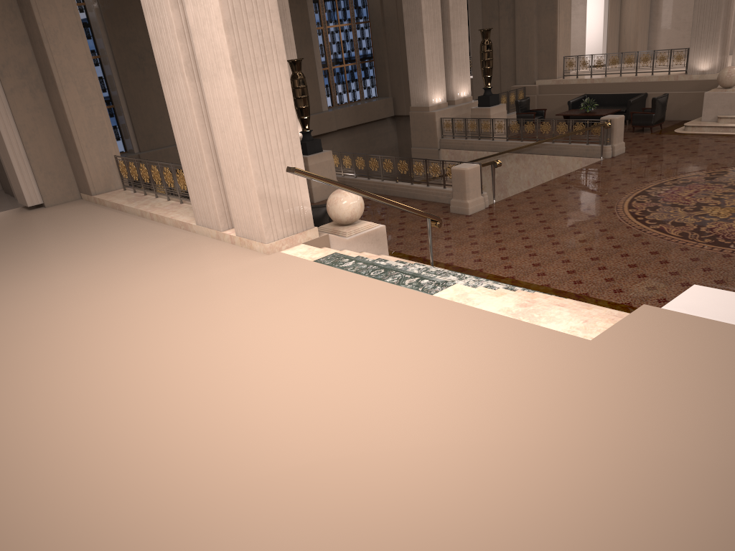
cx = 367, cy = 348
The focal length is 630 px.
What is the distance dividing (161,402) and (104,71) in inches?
679

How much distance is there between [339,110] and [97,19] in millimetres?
8521

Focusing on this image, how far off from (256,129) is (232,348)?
2875 mm

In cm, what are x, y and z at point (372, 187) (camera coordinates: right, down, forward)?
(12, -344, 1356)

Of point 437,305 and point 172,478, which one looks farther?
point 437,305

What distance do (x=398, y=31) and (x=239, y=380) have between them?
2205cm

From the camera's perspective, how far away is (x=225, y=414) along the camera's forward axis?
4.27m

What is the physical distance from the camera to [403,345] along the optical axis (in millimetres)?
4855

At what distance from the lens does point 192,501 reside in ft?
11.4

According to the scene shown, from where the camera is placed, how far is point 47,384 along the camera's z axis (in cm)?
500

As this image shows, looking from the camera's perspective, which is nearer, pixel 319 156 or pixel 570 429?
pixel 570 429

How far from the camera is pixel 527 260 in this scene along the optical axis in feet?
29.1

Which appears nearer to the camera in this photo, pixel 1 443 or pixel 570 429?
pixel 570 429

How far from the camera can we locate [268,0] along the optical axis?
6.53m

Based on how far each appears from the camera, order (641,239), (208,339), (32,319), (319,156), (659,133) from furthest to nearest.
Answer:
1. (659,133)
2. (319,156)
3. (641,239)
4. (32,319)
5. (208,339)

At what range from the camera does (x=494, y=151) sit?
15999 mm

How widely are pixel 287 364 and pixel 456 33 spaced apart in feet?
49.8

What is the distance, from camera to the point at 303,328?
17.6 ft

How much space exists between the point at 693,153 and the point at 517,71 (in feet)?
27.5

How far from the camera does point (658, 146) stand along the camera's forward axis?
47.0 feet

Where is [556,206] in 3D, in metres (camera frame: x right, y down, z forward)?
(3.30, -2.46, 11.02)

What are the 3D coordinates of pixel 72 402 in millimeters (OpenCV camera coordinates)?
(-2192, 401, 4693)

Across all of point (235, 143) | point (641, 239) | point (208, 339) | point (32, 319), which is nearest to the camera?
point (208, 339)
